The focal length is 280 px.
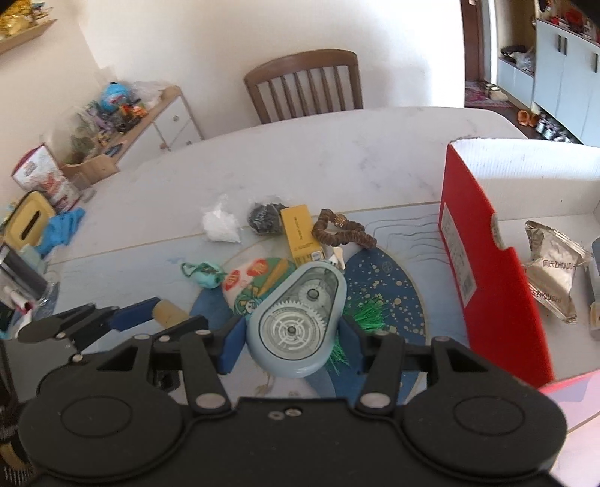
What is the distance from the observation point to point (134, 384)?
0.057 m

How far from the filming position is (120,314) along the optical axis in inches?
7.51

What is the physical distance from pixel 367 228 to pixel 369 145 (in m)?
0.180

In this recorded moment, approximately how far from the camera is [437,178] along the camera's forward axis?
332 mm

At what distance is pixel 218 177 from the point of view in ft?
1.501

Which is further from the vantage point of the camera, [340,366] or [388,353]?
[340,366]

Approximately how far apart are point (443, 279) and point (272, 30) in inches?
43.88

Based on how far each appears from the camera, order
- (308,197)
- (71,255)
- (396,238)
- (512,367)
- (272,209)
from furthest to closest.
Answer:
(71,255) > (308,197) > (272,209) > (396,238) > (512,367)

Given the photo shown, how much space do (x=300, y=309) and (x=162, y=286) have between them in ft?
0.862

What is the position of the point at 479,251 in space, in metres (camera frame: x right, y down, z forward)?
(0.139, -0.004, 0.178)

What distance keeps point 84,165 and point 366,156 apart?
0.794 metres

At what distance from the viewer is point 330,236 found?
10.25 inches

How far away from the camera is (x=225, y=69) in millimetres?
969

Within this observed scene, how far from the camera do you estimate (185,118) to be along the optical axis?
107.0cm

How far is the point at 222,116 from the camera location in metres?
1.153

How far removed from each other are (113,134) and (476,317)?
4.125 feet

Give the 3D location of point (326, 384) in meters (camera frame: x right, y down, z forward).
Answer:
(0.027, 0.108, 0.217)

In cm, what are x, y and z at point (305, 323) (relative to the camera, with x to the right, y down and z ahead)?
(0.5, 3.3, 13.3)

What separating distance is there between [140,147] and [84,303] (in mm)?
635

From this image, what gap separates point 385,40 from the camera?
0.835 metres

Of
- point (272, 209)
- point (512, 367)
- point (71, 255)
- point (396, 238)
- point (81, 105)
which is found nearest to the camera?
point (512, 367)

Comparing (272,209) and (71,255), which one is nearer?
(272,209)

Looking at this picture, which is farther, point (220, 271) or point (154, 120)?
point (154, 120)
